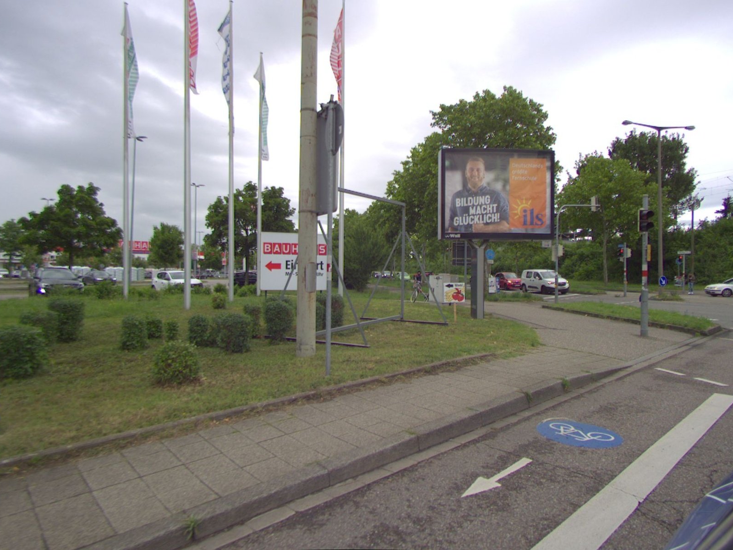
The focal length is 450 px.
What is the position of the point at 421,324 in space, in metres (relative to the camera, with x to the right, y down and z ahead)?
(1.38, 1.18, 11.44)

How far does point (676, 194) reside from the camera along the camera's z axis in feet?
163

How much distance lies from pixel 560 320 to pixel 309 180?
10407 millimetres

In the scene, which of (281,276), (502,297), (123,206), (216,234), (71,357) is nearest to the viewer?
(71,357)

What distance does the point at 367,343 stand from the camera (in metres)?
8.59

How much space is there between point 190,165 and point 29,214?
27.1 m

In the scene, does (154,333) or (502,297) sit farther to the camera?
(502,297)

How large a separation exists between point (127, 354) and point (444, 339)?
18.6 feet

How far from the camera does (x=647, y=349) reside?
30.8 feet

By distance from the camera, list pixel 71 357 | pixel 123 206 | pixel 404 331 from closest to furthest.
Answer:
1. pixel 71 357
2. pixel 404 331
3. pixel 123 206

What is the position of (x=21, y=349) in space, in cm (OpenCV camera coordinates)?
(-462, 97, 599)

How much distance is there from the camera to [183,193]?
13611mm

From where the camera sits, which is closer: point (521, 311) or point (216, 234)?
point (521, 311)

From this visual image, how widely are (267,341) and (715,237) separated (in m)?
57.4

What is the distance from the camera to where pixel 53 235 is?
113 ft

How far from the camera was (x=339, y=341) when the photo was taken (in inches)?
335

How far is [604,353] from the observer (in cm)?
875

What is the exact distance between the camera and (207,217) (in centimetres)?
2965

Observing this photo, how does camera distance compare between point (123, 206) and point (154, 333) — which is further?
point (123, 206)

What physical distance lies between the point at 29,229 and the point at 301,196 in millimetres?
36613

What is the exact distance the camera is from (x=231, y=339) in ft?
25.1

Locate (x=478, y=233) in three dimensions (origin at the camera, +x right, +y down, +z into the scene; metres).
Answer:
(3.55, -1.26, 14.48)

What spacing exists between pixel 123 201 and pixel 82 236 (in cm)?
1909
